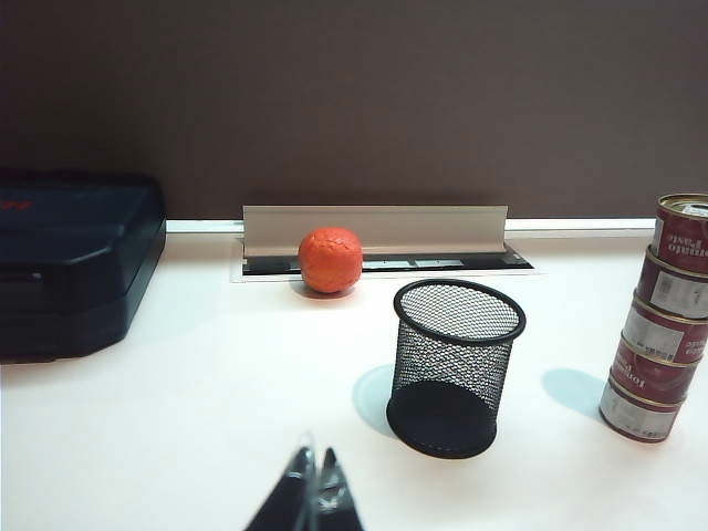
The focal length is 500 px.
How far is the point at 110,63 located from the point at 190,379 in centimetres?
38.8

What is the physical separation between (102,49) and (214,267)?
0.270 metres

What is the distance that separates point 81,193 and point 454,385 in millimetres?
437

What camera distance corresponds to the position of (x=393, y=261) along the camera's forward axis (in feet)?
2.134

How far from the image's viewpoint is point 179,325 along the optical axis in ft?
1.566

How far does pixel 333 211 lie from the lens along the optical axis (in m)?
0.663

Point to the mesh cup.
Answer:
(456, 366)

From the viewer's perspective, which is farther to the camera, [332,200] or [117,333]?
[332,200]

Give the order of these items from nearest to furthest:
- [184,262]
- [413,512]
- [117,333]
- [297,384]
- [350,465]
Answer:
[413,512]
[350,465]
[297,384]
[117,333]
[184,262]

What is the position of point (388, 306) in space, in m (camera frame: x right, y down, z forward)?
(0.027, 0.043, 0.536)

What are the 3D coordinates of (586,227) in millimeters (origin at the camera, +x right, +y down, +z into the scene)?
(365, -64, 823)

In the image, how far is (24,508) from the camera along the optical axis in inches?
11.37

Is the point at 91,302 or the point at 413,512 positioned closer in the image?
the point at 413,512

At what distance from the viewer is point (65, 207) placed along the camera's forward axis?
1.593 feet

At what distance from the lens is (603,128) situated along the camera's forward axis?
0.724m

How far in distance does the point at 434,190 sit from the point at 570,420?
401 millimetres

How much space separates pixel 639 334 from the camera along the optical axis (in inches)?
13.96

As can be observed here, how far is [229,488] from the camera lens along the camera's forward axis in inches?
12.30
